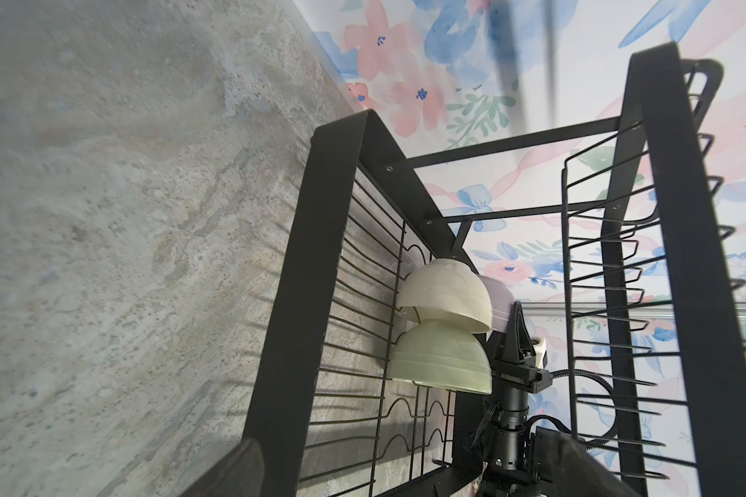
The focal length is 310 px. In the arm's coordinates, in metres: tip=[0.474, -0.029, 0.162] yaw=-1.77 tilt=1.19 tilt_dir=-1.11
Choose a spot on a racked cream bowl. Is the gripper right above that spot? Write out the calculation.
Racked cream bowl: at (445, 295)
Spot straight below the gripper: (163, 401)
Gap right in the image ≈ 0.196 m
Gap up in the image ≈ 0.061 m
Image right, in the arm's axes = (cos(yaw), sin(yaw)) = (cos(-1.77), sin(-1.77)) = (-0.198, -0.980)
Image up, in the arm's axes = (-sin(yaw), cos(yaw)) = (0.980, -0.198)
Move = gap right × image right + gap up × image up = 0.196 × (-0.198, -0.980) + 0.061 × (0.980, -0.198) = (0.021, -0.204) m
Goal = tip + move = (0.474, -0.029) + (0.021, -0.204) = (0.495, -0.233) m
Length of the move = √(0.021² + (-0.204)²) = 0.205 m
Lined up (within 0.02 m)? 0.205 ≥ 0.02, so no
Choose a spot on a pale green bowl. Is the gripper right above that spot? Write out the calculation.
Pale green bowl: at (439, 359)
Spot straight below the gripper: (163, 401)
Gap right in the image ≈ 0.184 m
Gap up in the image ≈ 0.004 m
Image right, in the arm's axes = (cos(yaw), sin(yaw)) = (cos(-1.77), sin(-1.77)) = (-0.198, -0.980)
Image up, in the arm's axes = (-sin(yaw), cos(yaw)) = (0.980, -0.198)
Move = gap right × image right + gap up × image up = 0.184 × (-0.198, -0.980) + 0.004 × (0.980, -0.198) = (-0.033, -0.181) m
Goal = tip + move = (0.474, -0.029) + (-0.033, -0.181) = (0.441, -0.210) m
Length of the move = √((-0.033)² + (-0.181)²) = 0.184 m
Lined up (within 0.02 m)? 0.184 ≥ 0.02, so no
